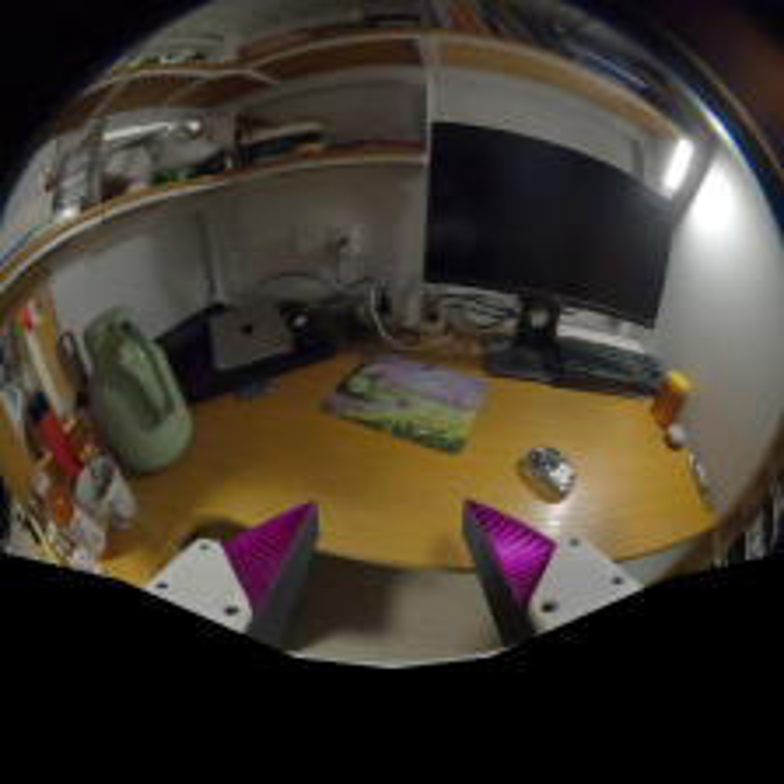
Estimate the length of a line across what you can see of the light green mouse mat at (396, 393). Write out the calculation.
Physical span ≈ 26.2 cm
Edge pixels: (347, 377), (473, 419)
Apparent span = √((473 - 347)² + (419 - 377)²) = 133 px
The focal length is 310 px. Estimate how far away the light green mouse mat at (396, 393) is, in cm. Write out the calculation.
Distance = focal length · physical span / apparent span = 310 · 26.2 / 133 = 61.1 cm
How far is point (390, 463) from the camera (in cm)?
45.5
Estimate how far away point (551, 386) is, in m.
0.615
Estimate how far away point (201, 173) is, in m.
0.409
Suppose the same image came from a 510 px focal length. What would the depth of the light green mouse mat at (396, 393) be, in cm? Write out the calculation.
Distance = focal length · physical span / apparent span = 510 · 26.2 / 133 = 100.5 cm
